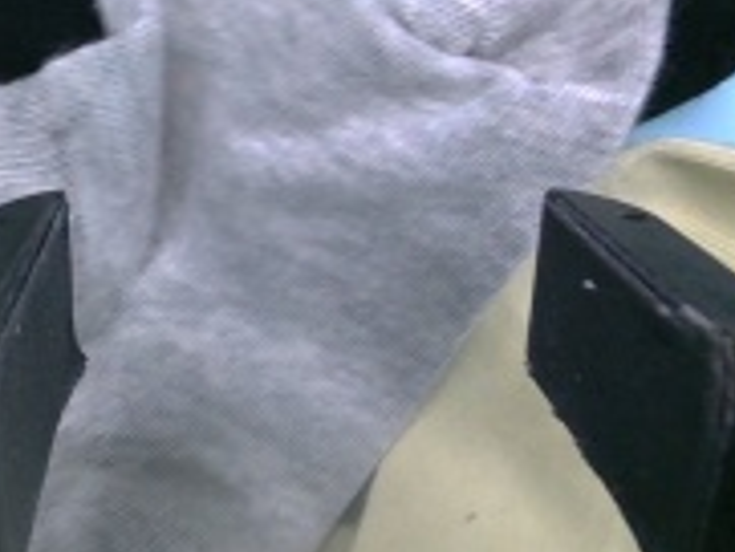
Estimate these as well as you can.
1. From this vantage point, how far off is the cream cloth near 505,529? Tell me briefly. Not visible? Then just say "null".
14.7 centimeters.
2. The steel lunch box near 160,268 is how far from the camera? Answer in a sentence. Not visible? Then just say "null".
null
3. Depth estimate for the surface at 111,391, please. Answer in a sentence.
The depth is 12.9 centimeters.
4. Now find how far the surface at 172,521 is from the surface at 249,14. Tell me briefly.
Around 7.6 centimeters.
